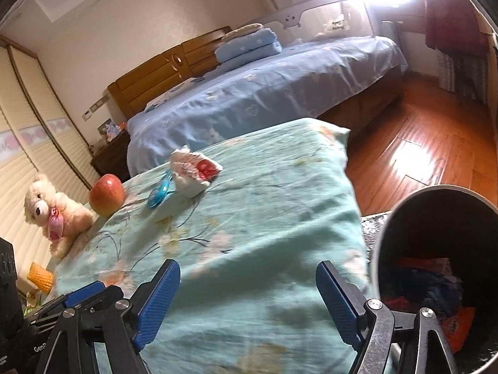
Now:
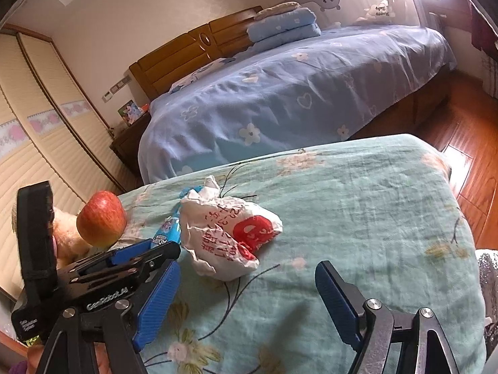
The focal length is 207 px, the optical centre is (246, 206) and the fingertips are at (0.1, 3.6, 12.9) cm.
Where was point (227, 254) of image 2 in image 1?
[192, 175]
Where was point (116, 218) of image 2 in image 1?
[119, 191]
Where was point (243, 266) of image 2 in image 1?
[200, 184]
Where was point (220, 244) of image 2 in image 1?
[189, 170]
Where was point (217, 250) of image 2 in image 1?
[188, 173]
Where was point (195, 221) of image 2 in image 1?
[179, 161]
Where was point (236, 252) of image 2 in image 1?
[197, 175]
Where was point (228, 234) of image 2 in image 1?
[193, 166]
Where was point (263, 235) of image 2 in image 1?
[211, 170]
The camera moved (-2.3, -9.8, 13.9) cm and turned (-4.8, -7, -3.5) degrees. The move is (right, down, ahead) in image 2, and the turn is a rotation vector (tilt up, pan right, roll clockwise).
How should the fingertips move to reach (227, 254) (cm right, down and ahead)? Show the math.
Same point in image 1: (192, 175)
Lens distortion: small
Corrected for the turn = (192, 175) rotated by (4.8, 7, 3.5) degrees = (220, 155)
Parallax in y = 155 - 254 = -99 px
Pixels from centre = 155 - 206 = -51 px
Depth = (focal length × move down - pixels from centre × move ahead) / parallax = (207 × (-9.8) - (-51) × 13.9) / (-99) = (-2028.6 - (-708.9)) / (-99) = -1319.7 / (-99) = 13.3 cm
Right of the camera = (x - centre x) × depth / focal length = (227 - 246) × 13.3 / 207 = -1.2 cm
Down from the camera = (y - centre y) × depth / focal length = (254 - 206) × 13.3 / 207 = 3.1 cm
Offset = (right, down, depth) - fingertips = (-1.2, 3.1, 13.3) - (0.1, 3.6, 12.9) = (-1.3, -0.5, 0.4) cm
If I closed now, would that point be between the fingertips? maybe
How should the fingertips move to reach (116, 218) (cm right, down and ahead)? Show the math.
Same point in image 1: (119, 191)
Lens distortion: too large to triangulate
Depth ≈ 27.2 cm
Right of the camera ≈ -19.9 cm
Down from the camera ≈ 1.7 cm
Offset = (right, down, depth) - fingertips = (-19.9, 1.7, 27.2) - (0.1, 3.6, 12.9) = (-20.0, -1.9, 14.3) cm
If I closed now, would that point be between the fingertips? no
